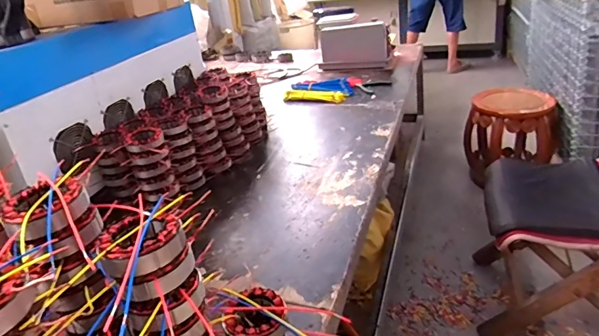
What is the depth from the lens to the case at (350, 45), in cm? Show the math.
Opposite edges: (320, 47), (389, 43)
True span across the line of sight: about 29.6 cm
Apparent span = sqrt((389 - 320)^2 + (47 - 43)^2) = 69 px
Focal length: about 420 px
Distance from the camera = focal length * true span / apparent span = 420 * 29.6 / 69 = 180.2 cm
